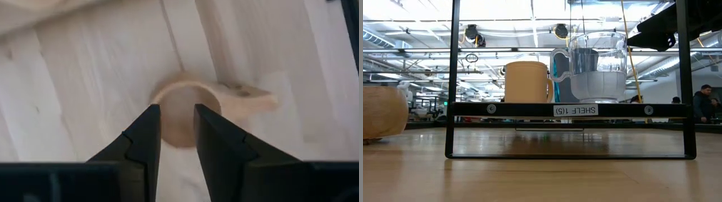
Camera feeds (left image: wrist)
To reach the tan handled mug at column 183, row 113, the hand has to go right.
The gripper's remaining advance to be level with the tan handled mug at column 183, row 113 is 7.6 inches.
